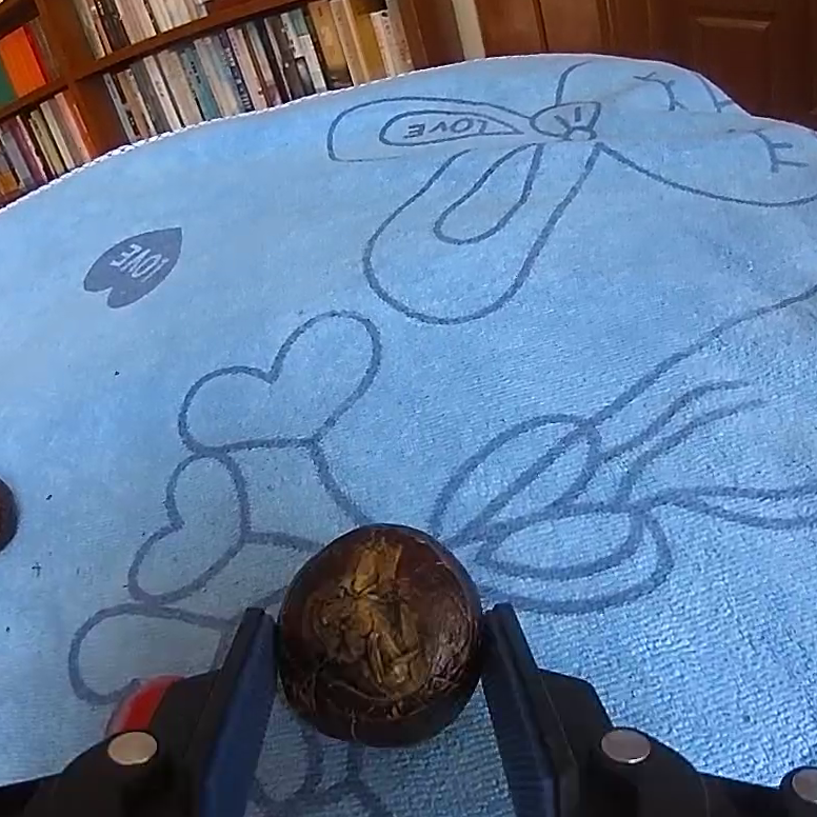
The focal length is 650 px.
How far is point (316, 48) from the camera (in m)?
1.081
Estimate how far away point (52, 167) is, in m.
1.505
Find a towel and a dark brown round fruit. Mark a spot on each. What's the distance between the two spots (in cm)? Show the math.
Towel: at (791, 464), depth ≈ 15.0 cm
Dark brown round fruit: at (381, 621), depth ≈ 11.0 cm
Difference across the image ≈ 11.4 cm
Depth difference = 15.0 − 11.0 = 4.0 cm
Straight-line distance = √(difference across the image² + depth difference²) = √(11.4² + 4.0²) = 12.1 cm
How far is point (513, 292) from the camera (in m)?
0.228
